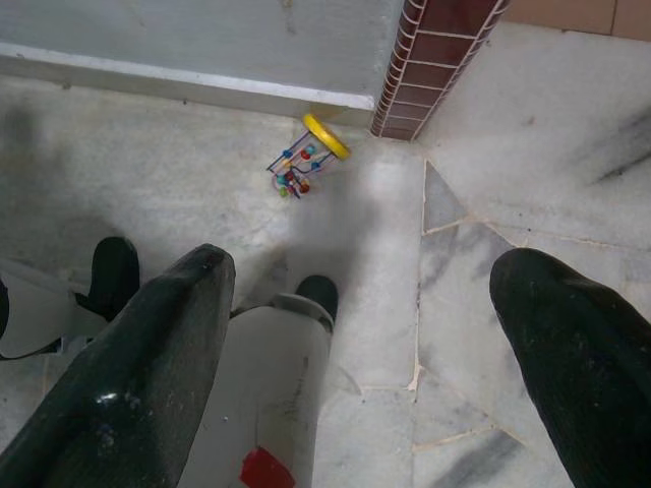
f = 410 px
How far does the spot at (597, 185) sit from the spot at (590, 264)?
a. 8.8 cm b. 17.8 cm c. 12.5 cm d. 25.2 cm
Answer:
c
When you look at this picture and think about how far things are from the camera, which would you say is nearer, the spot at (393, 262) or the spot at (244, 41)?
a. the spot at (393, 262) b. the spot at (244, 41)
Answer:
b
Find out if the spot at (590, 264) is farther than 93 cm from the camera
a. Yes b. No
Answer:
b
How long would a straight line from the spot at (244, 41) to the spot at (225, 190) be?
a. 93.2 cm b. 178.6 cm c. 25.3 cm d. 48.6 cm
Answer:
c
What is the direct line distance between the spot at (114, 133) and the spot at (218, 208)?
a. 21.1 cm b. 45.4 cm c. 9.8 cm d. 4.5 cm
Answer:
a
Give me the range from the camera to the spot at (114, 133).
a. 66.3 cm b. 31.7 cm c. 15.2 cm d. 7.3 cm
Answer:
a
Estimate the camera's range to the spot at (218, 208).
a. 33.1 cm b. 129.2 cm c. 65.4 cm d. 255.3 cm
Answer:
c
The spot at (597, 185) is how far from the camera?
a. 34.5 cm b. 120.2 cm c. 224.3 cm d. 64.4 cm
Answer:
d
